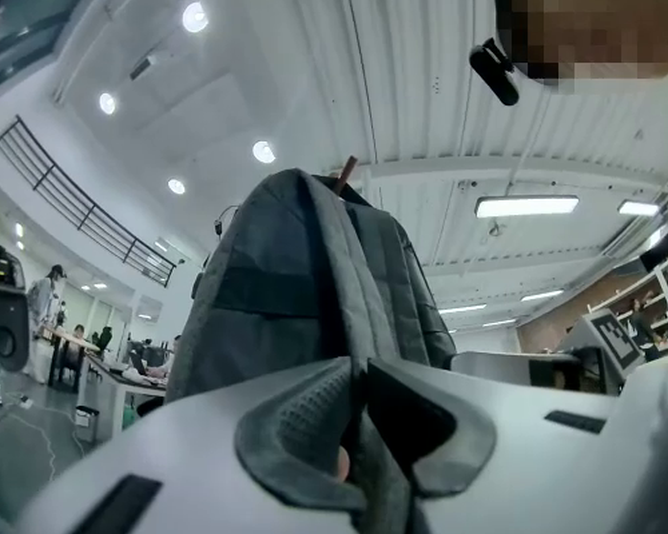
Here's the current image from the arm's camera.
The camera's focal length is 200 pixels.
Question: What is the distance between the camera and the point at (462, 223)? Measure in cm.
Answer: 199.6 cm

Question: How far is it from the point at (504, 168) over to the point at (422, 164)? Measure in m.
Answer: 0.678 m

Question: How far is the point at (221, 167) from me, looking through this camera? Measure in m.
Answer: 1.726 m

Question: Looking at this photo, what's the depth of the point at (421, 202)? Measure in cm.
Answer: 182.0 cm

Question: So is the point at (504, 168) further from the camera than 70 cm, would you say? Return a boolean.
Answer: true

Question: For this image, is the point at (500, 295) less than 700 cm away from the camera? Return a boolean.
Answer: true

